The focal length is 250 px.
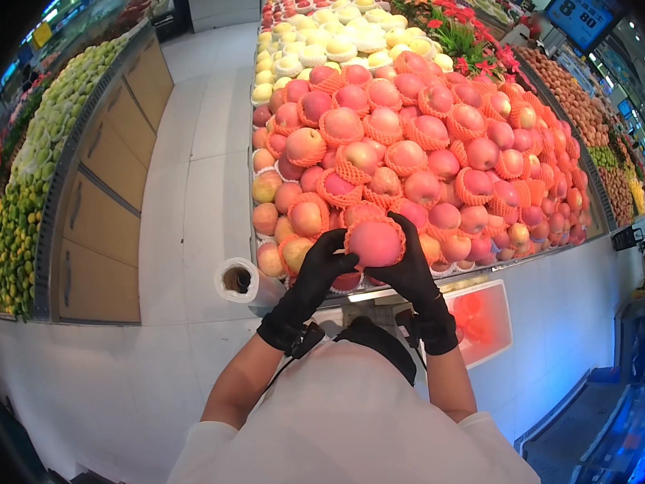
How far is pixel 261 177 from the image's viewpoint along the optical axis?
2.046 feet

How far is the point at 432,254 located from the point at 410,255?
8.08 inches

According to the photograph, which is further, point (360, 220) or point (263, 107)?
point (263, 107)

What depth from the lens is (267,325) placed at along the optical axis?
1.273 ft

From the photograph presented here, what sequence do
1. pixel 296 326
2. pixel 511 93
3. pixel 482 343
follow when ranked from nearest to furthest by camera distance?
pixel 296 326 → pixel 511 93 → pixel 482 343

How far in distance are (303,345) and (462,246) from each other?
462 millimetres

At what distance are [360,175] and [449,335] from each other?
0.363m

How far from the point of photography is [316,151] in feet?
1.795

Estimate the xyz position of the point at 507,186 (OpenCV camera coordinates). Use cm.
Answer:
(48.0, -15.3, 51.0)

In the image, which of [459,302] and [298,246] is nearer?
[298,246]

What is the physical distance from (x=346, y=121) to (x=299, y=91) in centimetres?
21.1

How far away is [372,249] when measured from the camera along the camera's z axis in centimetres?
36.2

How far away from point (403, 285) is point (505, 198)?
423mm

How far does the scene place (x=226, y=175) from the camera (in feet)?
5.855

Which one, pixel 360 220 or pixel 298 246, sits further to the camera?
pixel 298 246

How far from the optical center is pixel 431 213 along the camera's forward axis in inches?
21.95

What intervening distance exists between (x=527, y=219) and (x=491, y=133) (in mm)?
312

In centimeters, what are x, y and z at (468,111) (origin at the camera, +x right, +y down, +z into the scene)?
(34.6, -32.4, 46.6)

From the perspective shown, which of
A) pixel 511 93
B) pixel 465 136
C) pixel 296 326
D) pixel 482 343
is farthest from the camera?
pixel 482 343

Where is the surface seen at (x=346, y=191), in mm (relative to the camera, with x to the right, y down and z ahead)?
(51, -109, 527)

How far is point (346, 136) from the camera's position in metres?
0.517

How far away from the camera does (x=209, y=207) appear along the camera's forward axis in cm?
176.8

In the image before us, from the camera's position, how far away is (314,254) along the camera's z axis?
0.413 m
